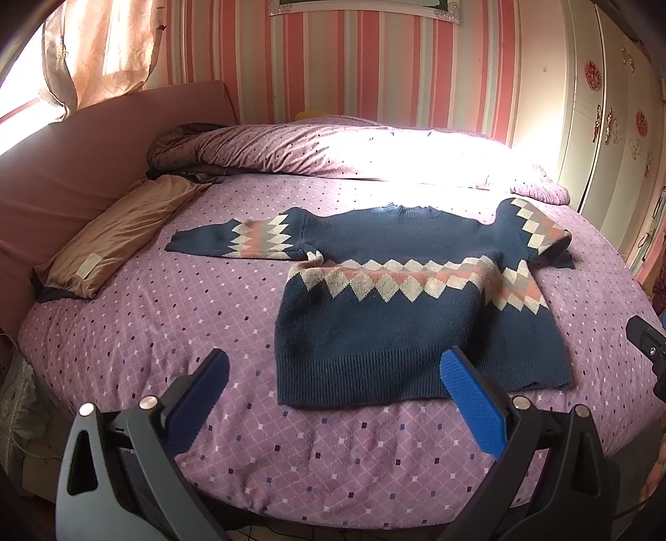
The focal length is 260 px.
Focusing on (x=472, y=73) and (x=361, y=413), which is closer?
(x=361, y=413)

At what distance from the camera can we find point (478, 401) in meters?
0.077

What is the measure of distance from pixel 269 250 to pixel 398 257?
0.283 m

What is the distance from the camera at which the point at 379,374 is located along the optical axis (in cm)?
31.0

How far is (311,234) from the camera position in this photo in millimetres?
601

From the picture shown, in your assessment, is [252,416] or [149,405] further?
[252,416]

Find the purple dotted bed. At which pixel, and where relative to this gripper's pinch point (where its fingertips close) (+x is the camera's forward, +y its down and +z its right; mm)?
(166, 316), offset (270, 44, -311)

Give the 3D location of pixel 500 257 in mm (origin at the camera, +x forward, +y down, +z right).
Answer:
(533, -40, 409)

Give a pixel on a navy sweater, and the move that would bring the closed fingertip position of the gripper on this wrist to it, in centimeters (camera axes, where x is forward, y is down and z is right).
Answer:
[399,308], offset (27.6, 2.1, 10.7)

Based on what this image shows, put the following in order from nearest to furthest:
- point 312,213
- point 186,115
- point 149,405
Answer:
point 149,405, point 312,213, point 186,115

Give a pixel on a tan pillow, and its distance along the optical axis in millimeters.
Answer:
[116,232], 550 millimeters

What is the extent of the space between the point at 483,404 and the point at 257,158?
3.453 ft

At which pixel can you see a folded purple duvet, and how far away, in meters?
(354, 153), 0.899 meters

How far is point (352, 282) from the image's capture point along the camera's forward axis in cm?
42.4

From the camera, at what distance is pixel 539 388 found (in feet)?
0.930

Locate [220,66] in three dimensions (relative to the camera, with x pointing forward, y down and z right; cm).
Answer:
(135.3, -159.8, -87.2)

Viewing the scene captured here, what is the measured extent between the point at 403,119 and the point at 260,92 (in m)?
1.086

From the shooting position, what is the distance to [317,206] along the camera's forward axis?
761 mm

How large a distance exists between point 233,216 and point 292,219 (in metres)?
0.217

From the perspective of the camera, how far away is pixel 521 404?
62mm

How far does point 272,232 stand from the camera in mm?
619

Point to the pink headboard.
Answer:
(62,166)
